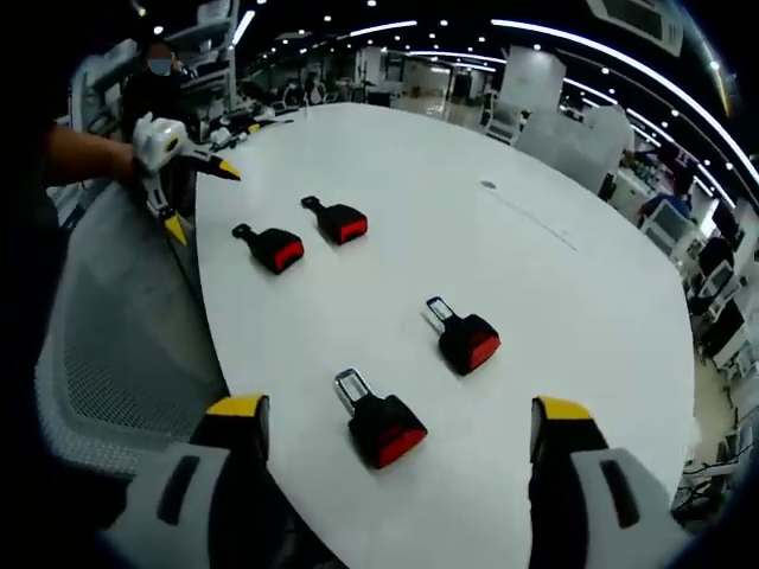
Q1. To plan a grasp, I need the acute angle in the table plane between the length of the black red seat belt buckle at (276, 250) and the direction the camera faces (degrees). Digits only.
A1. 57

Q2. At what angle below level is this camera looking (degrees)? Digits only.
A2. 48

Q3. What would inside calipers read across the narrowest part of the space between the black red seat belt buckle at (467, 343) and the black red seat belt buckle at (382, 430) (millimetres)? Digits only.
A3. 64

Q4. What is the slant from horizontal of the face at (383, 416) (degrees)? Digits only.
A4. 23

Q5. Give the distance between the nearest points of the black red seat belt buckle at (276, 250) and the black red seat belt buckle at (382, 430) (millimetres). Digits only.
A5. 146

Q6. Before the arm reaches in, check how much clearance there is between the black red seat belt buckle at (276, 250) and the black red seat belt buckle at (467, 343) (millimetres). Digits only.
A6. 161

